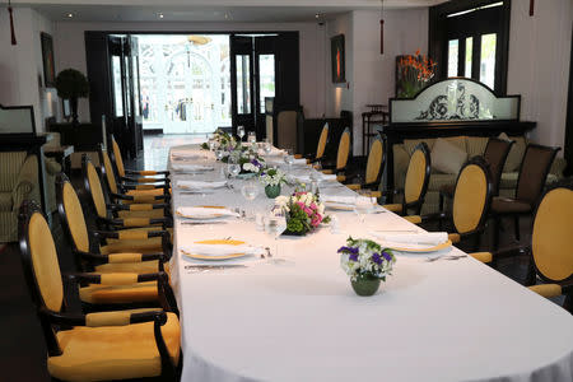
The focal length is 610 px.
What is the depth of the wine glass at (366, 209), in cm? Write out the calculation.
Endpoints: (363, 195), (363, 223)
True size ~ 13.3 cm
Size in the image = 223 - 195 = 28 px
Depth = focal length * true size / size in the image = 610 * 13.3 / 28 = 289.8 cm
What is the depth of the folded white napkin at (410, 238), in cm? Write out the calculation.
Endpoints: (374, 238), (448, 239)
True size ~ 31.2 cm
Size in the image = sqrt((448 - 374)**2 + (239 - 238)**2) = 74 px
Depth = focal length * true size / size in the image = 610 * 31.2 / 74 = 257.2 cm
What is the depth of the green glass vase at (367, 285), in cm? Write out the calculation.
Endpoints: (350, 282), (381, 282)
True size ~ 10.0 cm
Size in the image = 381 - 350 = 31 px
Depth = focal length * true size / size in the image = 610 * 10.0 / 31 = 196.8 cm
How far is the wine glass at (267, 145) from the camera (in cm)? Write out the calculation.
Endpoints: (267, 137), (268, 154)
True size ~ 17.2 cm
Size in the image = sqrt((268 - 267)**2 + (154 - 137)**2) = 17 px
Depth = focal length * true size / size in the image = 610 * 17.2 / 17 = 617.2 cm
